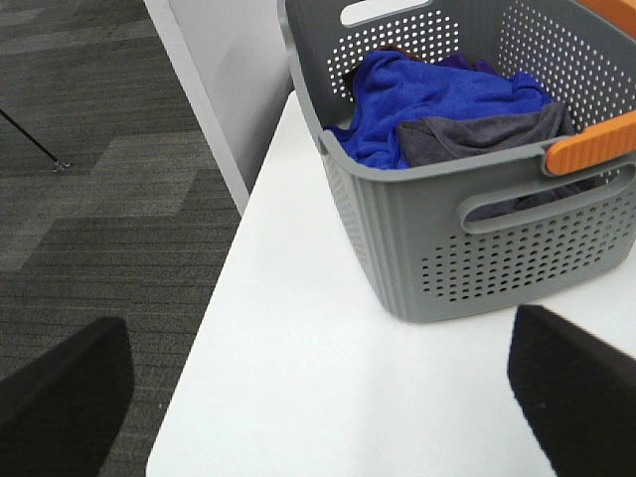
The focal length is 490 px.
Question: Work out whether the blue cloth at x=437, y=94 or the floor at x=90, y=199 is the more distant one. Reply in plain English.
Answer: The floor is deeper.

Question: Find the depth of the surface at x=130, y=83. No need to be exact. Reply in plain English.
Answer: Maybe 253 centimetres.

Question: Tell me if the surface at x=574, y=231 is beyond 90 centimetres from the camera.
Answer: No.

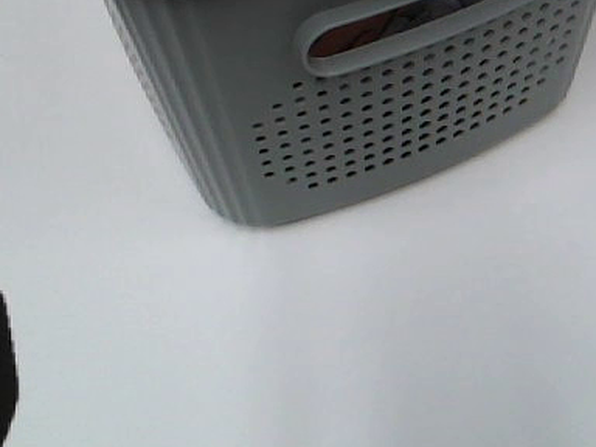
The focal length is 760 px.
Question: Work out whether the surface at x=145, y=38 or the surface at x=188, y=272 is the more distant one. Reply in plain English.
Answer: The surface at x=188, y=272 is deeper.

Question: Find the depth of the surface at x=277, y=261. No need to be exact. Reply in plain English.
Answer: Maybe 42 centimetres.

Question: Tell me if the surface at x=517, y=151 is beyond 20 centimetres from the camera.
Answer: Yes.

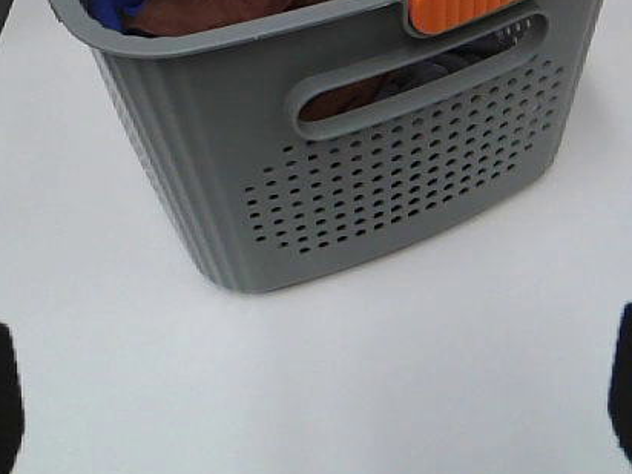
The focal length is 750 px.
Question: Find the depth of the white worktop at x=327, y=353. No need to be exact. Reply in plain English.
Answer: Maybe 40 centimetres.

Question: Tell me if the grey perforated basket at x=405, y=171 is beyond 70 centimetres from the camera.
Answer: No.

